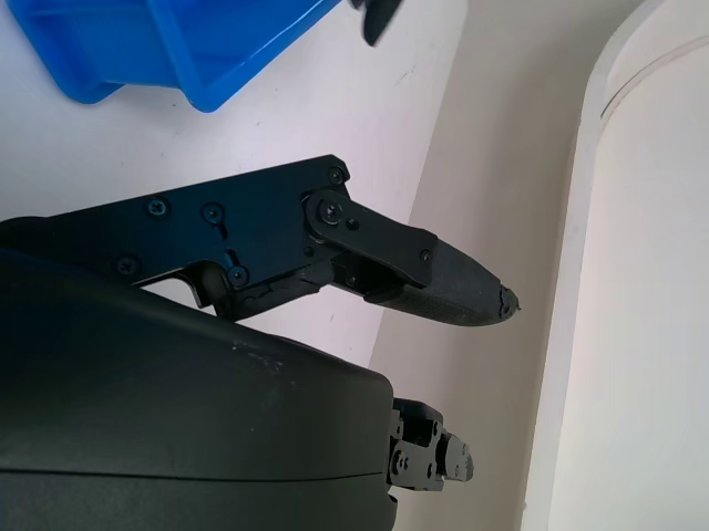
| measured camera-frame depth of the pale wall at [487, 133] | 62.9 centimetres |
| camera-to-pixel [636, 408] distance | 49.7 centimetres |
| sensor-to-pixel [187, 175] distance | 26.7 centimetres |
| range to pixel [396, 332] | 56.0 centimetres |
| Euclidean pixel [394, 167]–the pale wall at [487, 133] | 17.7 centimetres |
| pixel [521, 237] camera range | 56.5 centimetres |
